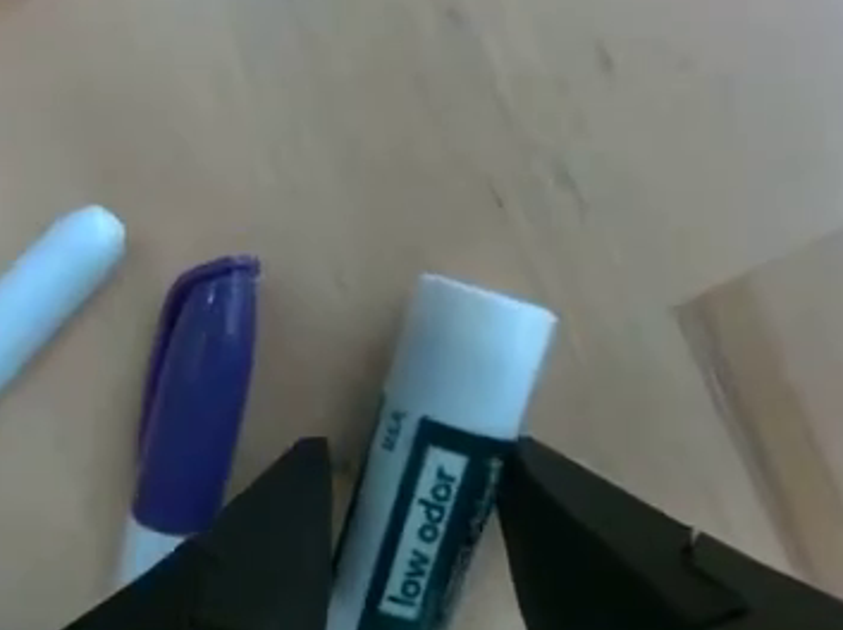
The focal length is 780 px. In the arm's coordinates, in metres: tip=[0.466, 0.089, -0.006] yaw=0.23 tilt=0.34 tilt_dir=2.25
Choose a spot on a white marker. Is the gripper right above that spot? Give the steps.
White marker: at (423, 495)
Spot straight below the gripper: (436, 476)
Error right in the image: about -0.001 m
Error up in the image: about 0.001 m
Image right, in the arm's axes = (cos(yaw), sin(yaw)) = (cos(0.23), sin(0.23)) = (0.974, 0.228)
Image up, in the arm's axes = (-sin(yaw), cos(yaw)) = (-0.228, 0.974)
Move = error right * image right + error up * image up = -0.001 * (0.974, 0.228) + 0.001 * (-0.228, 0.974) = (-0.001, 0.001) m
Target = tip + move = (0.466, 0.089) + (-0.001, 0.001) = (0.465, 0.090) m
Distance to move = sqrt((-0.001)^2 + 0.001^2) = 0.001 m
Lined up (within 0.02 m)? 0.001 < 0.02, so yes
